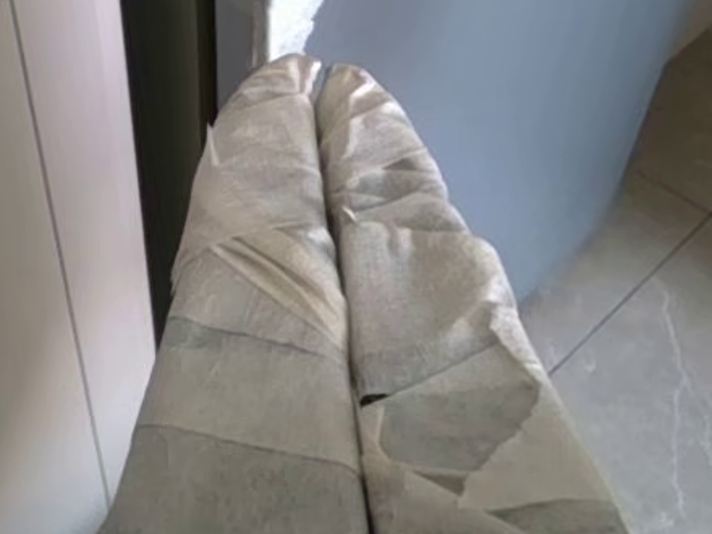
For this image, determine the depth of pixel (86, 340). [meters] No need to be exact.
Around 0.76 meters.

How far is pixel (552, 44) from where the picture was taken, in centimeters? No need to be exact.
Looks like 86 centimeters.

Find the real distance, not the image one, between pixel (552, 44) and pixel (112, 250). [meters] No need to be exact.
~0.39 meters

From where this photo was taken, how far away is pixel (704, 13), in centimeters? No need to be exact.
Maybe 145 centimeters.

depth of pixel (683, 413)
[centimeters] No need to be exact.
The camera is 124 centimeters from pixel (683, 413).

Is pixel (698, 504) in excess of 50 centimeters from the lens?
yes

